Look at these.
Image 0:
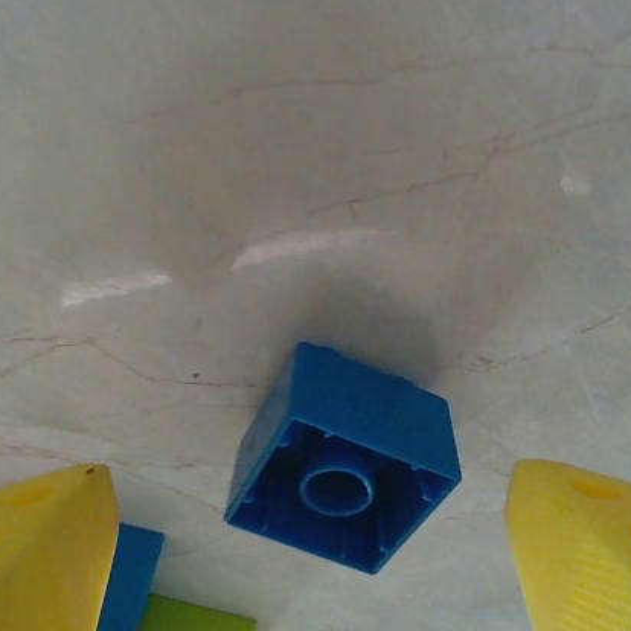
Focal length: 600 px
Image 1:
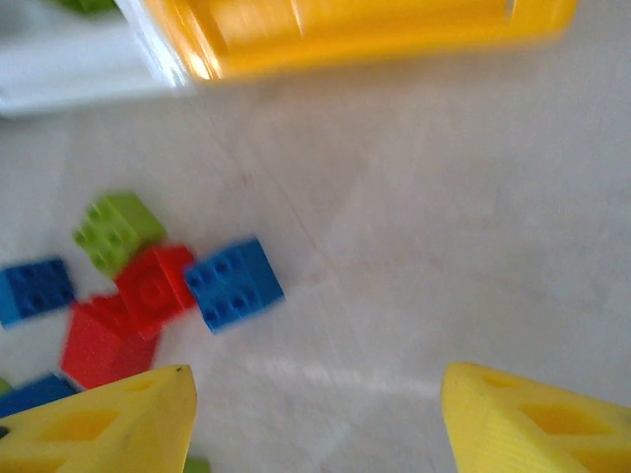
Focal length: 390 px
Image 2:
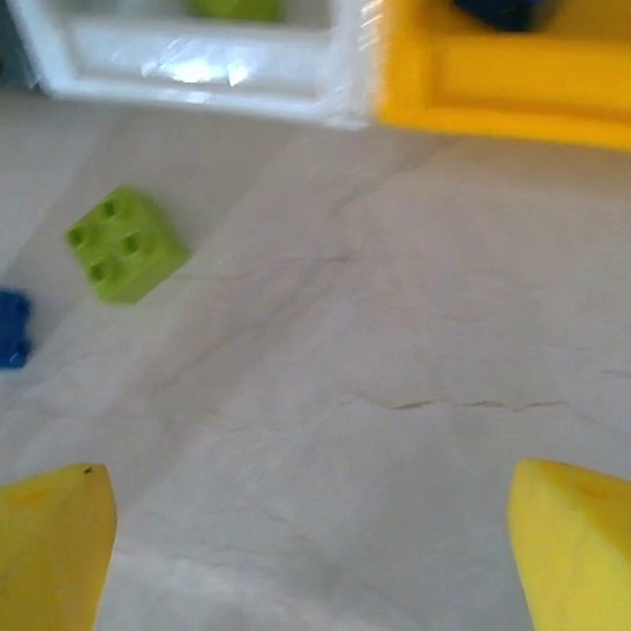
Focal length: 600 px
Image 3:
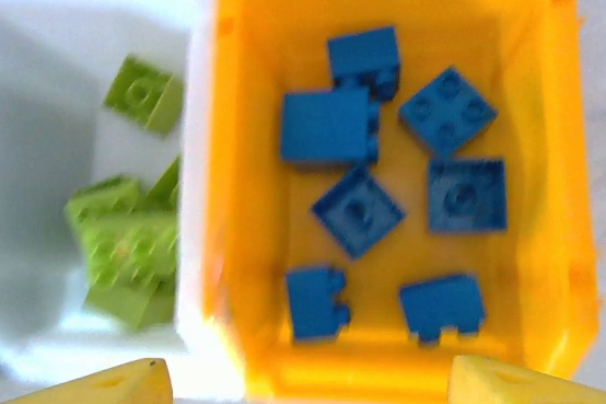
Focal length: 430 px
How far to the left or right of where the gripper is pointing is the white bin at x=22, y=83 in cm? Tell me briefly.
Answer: Just about 13.6 cm to the left.
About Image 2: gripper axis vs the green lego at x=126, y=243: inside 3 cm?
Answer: no
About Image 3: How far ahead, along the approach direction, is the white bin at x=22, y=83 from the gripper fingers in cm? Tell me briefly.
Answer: Estimated 14.4 cm.
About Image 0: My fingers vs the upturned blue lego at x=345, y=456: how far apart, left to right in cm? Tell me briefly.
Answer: 0.6 cm to the right, more or less.
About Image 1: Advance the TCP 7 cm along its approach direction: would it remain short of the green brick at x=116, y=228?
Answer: yes
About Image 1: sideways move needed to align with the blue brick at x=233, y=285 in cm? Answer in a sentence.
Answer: I'd say 3.4 cm to the left.
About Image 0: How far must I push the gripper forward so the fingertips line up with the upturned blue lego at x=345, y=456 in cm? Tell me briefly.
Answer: 1.0 cm.
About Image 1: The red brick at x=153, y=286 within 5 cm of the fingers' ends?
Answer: no
